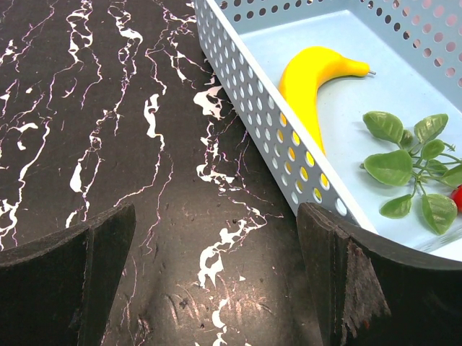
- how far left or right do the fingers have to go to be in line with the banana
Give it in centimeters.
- 8.5 cm to the right
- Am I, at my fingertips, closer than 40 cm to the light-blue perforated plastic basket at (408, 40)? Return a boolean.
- true
